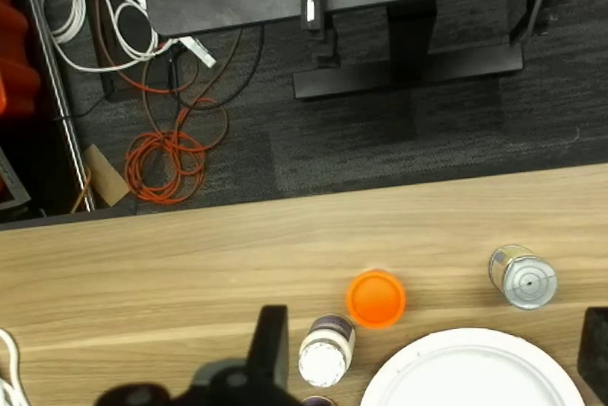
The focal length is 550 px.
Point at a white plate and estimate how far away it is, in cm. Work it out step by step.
Location: (471, 389)
Edges: (365, 391), (577, 389)
Apparent size = sqrt((577 - 365)^2 + (391 - 389)^2) = 212 px
Physical size: about 19.7 cm
Depth = focal length * physical size / apparent size = 550 * 19.7 / 212 = 51.1 cm
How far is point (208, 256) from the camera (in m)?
0.551
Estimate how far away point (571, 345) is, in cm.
51.9
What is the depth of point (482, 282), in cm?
52.2
